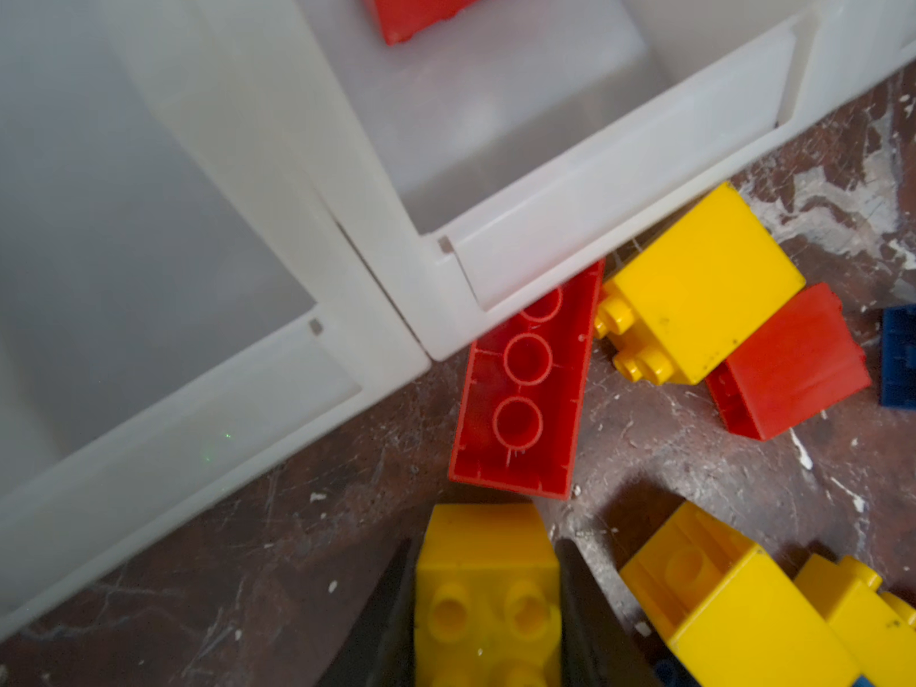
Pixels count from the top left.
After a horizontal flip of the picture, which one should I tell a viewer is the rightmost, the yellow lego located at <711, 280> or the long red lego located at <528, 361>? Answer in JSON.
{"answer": "the long red lego"}

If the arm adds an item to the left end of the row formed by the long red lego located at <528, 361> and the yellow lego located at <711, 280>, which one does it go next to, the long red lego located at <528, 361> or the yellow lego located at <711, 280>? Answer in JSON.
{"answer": "the long red lego"}

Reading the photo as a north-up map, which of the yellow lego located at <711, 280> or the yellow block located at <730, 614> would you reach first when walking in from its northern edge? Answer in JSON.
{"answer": "the yellow lego"}

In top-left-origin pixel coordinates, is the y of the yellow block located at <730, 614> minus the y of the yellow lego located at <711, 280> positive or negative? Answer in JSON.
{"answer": "positive"}

